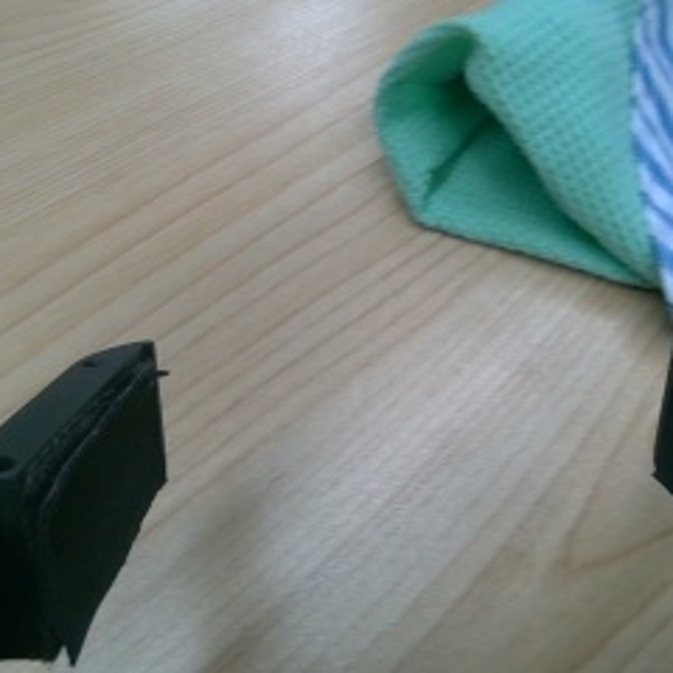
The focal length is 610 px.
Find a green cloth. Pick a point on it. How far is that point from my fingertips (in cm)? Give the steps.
Where the fingertips would meet: pixel (397, 377), depth: about 11.4 cm
Green cloth: pixel (503, 91), depth: about 13.3 cm
Ahead = object depth - fingertip depth = 13.3 - 11.4 = 1.9 cm
Right of the fingertips: about 2.5 cm
Down from the fingertips: about -6.1 cm
Total distance = sqrt(ahead^2 + right^2 + down^2) = sqrt(1.9^2 + 2.5^2 + (-6.1)^2) = 6.9 cm
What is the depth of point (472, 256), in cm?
15.0
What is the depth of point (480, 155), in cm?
16.0
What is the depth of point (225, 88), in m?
0.18
